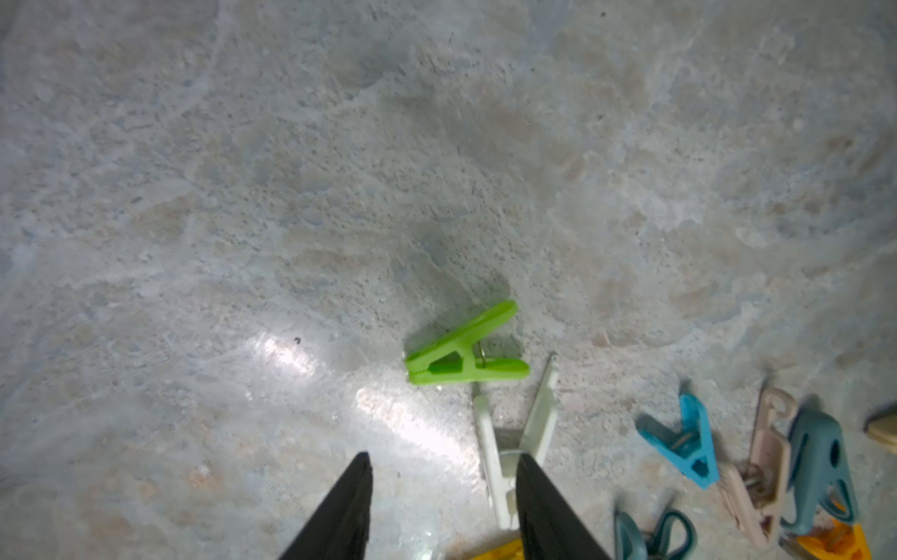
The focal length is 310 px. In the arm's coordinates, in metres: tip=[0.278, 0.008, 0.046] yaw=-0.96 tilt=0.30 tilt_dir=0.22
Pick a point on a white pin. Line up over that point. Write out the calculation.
White pin: at (540, 421)
Going straight down, the gripper lands at: (432, 393)
Offset right in the picture ≈ 0.045 m
Offset up in the picture ≈ -0.011 m
Picture right, in the arm's axes = (cos(yaw), sin(yaw)) = (cos(-0.96), sin(-0.96)) = (0.574, -0.819)
Picture up, in the arm's axes = (-sin(yaw), cos(yaw)) = (0.819, 0.574)
Move = offset right × picture right + offset up × picture up = 0.045 × (0.574, -0.819) + (-0.011) × (0.819, 0.574) = (0.017, -0.043) m
Goal = tip + move = (0.278, 0.008) + (0.017, -0.043) = (0.295, -0.035) m
Length of the move = √(0.017² + (-0.043)²) = 0.046 m
Lined up before the move (within 0.02 m)? 0.046 ≥ 0.02, so no
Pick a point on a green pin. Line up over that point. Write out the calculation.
Green pin: at (461, 349)
Going straight down, the gripper lands at: (432, 393)
Offset right in the picture ≈ 0.010 m
Offset up in the picture ≈ 0.022 m
Picture right, in the arm's axes = (cos(yaw), sin(yaw)) = (cos(-0.96), sin(-0.96)) = (0.574, -0.819)
Picture up, in the arm's axes = (-sin(yaw), cos(yaw)) = (0.819, 0.574)
Move = offset right × picture right + offset up × picture up = 0.010 × (0.574, -0.819) + 0.022 × (0.819, 0.574) = (0.024, 0.004) m
Goal = tip + move = (0.278, 0.008) + (0.024, 0.004) = (0.302, 0.012) m
Length of the move = √(0.024² + 0.004²) = 0.024 m
Lined up before the move (within 0.02 m)? 0.024 ≥ 0.02, so no
